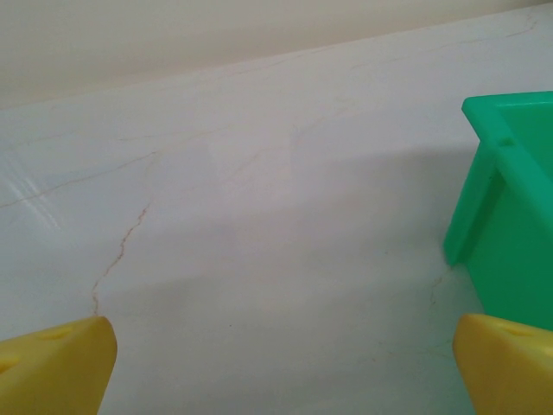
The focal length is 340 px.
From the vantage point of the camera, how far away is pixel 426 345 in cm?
15.4

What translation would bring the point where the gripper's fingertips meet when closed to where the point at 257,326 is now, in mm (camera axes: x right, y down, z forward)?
(-12, 25, 77)

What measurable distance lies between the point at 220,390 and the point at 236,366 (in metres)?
0.01

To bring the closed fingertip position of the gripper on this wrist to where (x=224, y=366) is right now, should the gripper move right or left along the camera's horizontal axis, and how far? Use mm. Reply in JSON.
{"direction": "left", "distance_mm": 26}

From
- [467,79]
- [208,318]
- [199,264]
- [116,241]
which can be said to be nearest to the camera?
[208,318]

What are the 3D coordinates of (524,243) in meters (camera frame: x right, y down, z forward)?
(0.091, 0.013, 0.124)

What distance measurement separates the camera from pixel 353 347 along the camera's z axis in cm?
15.7

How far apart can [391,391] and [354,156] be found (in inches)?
6.38

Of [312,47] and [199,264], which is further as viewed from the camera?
[312,47]

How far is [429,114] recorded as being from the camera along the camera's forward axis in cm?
28.4

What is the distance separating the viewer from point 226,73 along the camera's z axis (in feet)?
1.26

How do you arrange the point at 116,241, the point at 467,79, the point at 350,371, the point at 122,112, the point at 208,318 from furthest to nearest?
1. the point at 122,112
2. the point at 467,79
3. the point at 116,241
4. the point at 208,318
5. the point at 350,371

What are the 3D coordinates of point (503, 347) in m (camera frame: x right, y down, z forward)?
(0.050, 0.031, 0.074)

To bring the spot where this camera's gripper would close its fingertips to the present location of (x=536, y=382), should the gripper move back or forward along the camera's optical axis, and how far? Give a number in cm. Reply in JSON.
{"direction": "back", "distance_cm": 2.8}

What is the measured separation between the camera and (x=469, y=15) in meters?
0.43

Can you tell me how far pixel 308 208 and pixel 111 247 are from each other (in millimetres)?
130

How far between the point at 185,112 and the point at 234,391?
261 millimetres

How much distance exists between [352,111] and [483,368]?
25.2cm

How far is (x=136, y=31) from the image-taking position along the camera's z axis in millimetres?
386

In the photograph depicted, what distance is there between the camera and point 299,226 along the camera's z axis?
8.38 inches

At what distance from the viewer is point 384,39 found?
0.40 m

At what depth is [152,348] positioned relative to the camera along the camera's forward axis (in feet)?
0.55

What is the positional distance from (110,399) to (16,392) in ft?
0.36

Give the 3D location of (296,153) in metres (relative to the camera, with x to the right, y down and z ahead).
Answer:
(0.015, -0.042, 0.266)

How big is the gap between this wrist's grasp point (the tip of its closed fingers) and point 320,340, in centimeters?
7.6

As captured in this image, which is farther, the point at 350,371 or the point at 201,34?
the point at 201,34

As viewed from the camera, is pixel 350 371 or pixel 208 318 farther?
pixel 208 318
